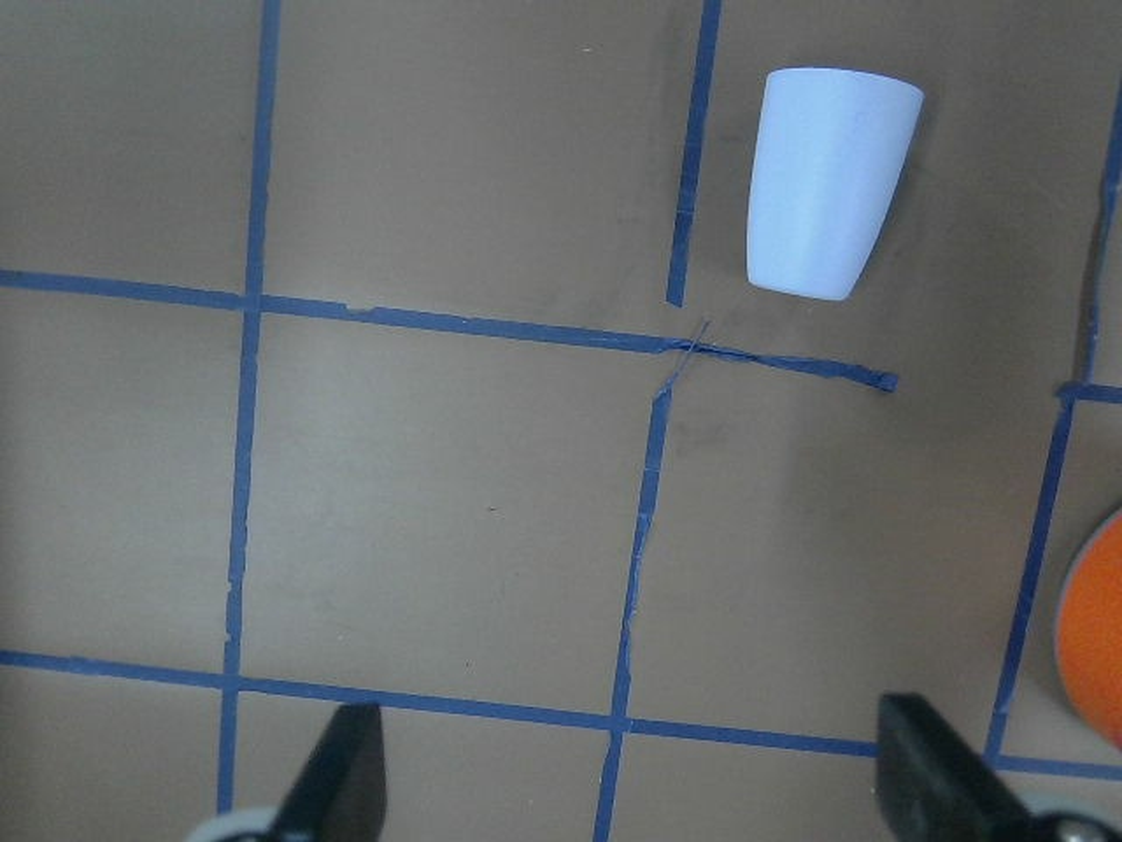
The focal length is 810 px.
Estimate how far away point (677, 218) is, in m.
0.464
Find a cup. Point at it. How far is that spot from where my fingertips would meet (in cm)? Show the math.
Where the fingertips would meet: pixel (625, 716), depth ≈ 16.0 cm
Cup: pixel (835, 127), depth ≈ 39.5 cm
Ahead = object depth - fingertip depth = 39.5 - 16.0 = 23.5 cm
Right of the fingertips ≈ 12.0 cm
Down from the fingertips ≈ -20.2 cm
Total distance = √(ahead² + right² + down²) = √(23.5² + 12.0² + (-20.2)²) = 33.2 cm
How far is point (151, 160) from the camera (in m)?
0.460
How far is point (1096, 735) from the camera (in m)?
0.508
